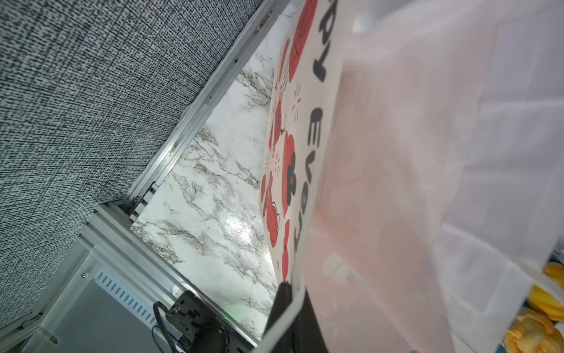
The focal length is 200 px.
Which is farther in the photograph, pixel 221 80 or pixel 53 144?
pixel 221 80

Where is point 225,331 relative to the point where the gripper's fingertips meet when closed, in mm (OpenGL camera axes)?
(-120, -222, -284)

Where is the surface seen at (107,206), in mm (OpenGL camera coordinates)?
(-348, -47, -380)

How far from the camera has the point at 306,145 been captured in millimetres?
84

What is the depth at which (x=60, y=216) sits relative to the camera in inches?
12.46

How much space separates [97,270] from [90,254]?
1.30 inches

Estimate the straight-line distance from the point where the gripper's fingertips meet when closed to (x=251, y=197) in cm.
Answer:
26.3

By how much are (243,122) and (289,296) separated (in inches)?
11.72

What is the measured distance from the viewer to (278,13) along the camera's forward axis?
1.021ft

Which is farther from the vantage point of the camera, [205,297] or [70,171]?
[205,297]

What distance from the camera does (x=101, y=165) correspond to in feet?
1.023

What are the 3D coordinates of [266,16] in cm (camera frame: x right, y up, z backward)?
(-3.5, 25.4, -32.4)

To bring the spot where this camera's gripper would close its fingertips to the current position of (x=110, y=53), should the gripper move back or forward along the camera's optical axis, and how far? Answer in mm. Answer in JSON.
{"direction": "forward", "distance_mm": 124}

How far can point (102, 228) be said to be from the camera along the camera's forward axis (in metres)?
0.369

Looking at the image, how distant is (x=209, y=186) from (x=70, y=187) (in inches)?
7.68

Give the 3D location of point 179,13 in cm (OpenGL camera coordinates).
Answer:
(-13.8, 19.8, -25.0)

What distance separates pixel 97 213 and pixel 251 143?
0.321m

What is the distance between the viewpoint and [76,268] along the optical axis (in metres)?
0.380

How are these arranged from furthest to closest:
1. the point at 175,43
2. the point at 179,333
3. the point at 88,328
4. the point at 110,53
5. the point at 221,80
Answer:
the point at 88,328, the point at 179,333, the point at 221,80, the point at 175,43, the point at 110,53

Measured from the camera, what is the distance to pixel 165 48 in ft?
0.877

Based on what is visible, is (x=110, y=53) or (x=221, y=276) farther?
(x=221, y=276)

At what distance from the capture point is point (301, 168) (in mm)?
86

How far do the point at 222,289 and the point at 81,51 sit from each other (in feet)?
1.217

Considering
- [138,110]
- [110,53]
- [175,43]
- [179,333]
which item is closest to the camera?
[110,53]

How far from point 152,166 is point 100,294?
0.257 metres

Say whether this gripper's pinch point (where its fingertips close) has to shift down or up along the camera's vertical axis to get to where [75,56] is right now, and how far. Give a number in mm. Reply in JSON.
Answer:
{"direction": "up", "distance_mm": 166}

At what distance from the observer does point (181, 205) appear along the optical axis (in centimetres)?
35.7
